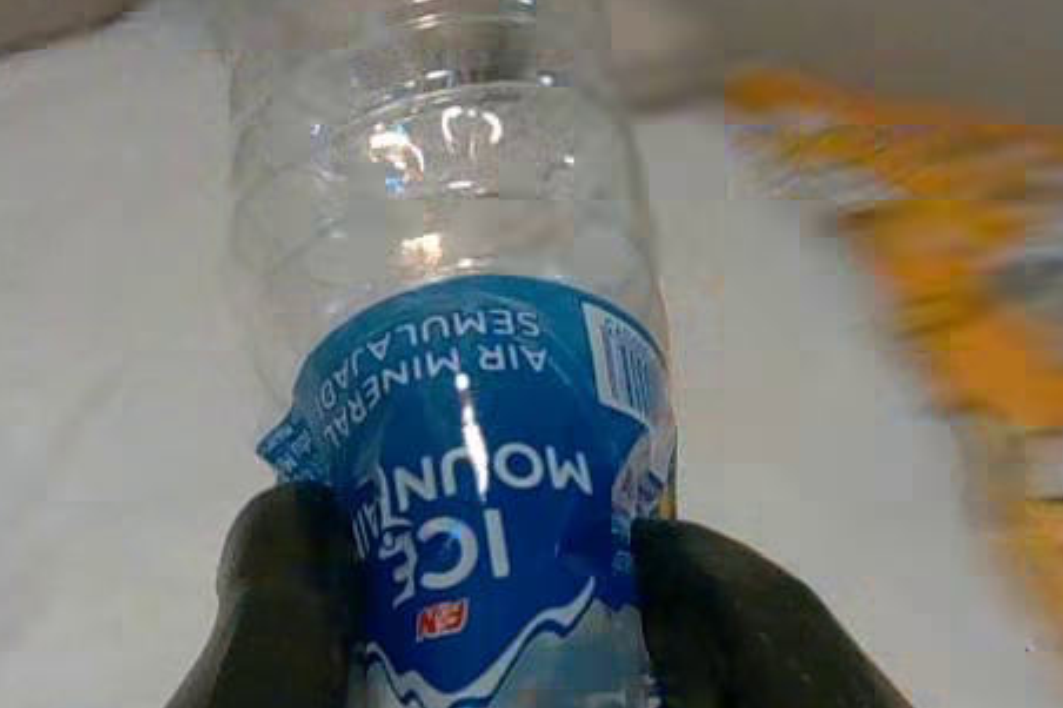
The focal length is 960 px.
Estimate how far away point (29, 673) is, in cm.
31.7
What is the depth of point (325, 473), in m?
0.100
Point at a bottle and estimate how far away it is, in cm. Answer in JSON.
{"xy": [440, 241], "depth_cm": 11.0}
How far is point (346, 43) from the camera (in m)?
0.128
